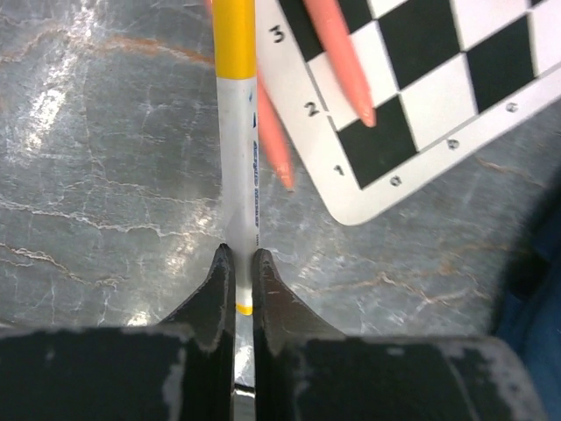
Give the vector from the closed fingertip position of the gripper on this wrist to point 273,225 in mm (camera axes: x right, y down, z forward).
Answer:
(9, -11, 56)

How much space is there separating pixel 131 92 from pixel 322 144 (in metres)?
0.093

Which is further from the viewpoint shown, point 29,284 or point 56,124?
point 29,284

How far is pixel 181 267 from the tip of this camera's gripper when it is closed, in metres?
0.065

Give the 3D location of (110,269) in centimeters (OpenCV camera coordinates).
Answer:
(-8.7, 3.0, 18.8)

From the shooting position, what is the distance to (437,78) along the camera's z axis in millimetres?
195

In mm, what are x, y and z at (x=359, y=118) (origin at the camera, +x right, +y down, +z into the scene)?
(39, -46, 192)

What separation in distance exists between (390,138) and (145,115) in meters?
0.123

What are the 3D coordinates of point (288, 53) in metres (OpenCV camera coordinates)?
(0.003, -0.069, 0.168)

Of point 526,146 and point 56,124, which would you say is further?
point 526,146

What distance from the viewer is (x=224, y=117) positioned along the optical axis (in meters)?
0.109

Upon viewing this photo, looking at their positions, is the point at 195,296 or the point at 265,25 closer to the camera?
the point at 195,296

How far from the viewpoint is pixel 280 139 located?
7.20 inches

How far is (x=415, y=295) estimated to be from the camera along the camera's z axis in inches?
10.24

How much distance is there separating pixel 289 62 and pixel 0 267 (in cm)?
16.7

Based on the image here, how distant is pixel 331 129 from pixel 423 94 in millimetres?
51

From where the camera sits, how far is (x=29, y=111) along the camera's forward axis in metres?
0.148

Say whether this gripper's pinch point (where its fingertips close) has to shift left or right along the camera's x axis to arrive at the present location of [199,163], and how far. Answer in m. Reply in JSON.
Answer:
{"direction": "left", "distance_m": 0.025}

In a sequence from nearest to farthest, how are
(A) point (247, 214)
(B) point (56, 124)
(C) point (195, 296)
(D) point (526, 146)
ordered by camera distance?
(C) point (195, 296), (A) point (247, 214), (B) point (56, 124), (D) point (526, 146)

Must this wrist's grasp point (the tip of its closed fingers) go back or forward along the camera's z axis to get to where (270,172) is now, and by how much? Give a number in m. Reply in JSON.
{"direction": "forward", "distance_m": 0.043}

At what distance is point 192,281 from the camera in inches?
8.09

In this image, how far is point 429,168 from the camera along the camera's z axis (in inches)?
8.56

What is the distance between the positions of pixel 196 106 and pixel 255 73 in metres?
0.068

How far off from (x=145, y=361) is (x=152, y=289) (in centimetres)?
18.1

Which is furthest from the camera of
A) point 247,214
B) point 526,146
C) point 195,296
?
point 526,146

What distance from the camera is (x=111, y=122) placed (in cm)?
15.9

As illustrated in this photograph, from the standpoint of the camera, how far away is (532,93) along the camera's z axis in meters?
0.216
